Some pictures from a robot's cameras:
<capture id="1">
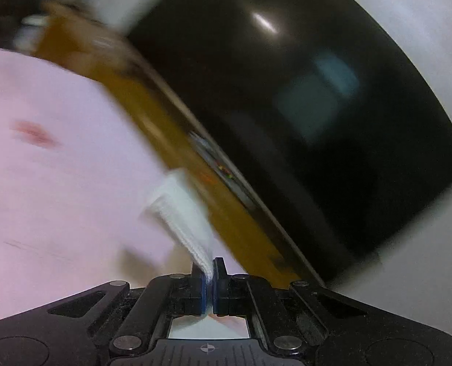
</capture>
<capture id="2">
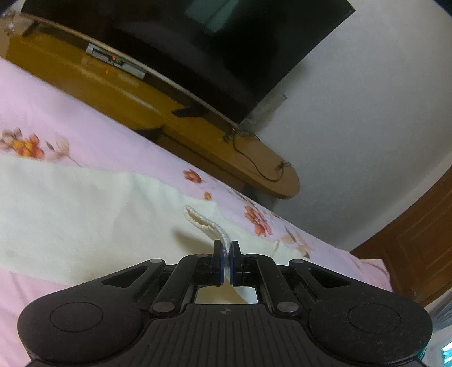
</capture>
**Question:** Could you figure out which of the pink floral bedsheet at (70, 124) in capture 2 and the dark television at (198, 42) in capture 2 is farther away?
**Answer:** dark television

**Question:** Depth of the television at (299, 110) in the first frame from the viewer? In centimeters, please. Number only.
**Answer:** 78.9

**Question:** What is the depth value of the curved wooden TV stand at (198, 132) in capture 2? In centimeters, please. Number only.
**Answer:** 67.8

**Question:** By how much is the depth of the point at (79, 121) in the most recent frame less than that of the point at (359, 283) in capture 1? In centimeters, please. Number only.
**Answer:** 79.5

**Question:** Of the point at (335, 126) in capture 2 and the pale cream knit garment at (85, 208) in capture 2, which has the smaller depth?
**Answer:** pale cream knit garment at (85, 208) in capture 2

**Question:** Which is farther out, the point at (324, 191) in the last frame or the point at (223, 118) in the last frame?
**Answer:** point at (324, 191) in the last frame

